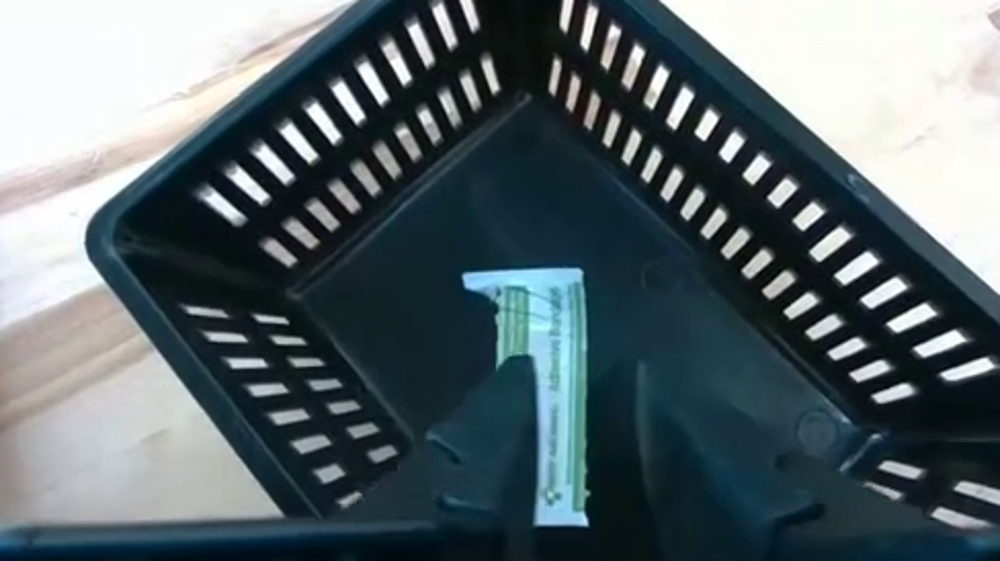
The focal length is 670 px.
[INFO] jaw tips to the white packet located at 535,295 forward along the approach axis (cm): 5.6
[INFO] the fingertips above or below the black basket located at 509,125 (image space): below
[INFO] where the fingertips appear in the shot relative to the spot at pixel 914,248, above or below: below
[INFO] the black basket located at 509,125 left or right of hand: left
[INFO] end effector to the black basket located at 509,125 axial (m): 0.085
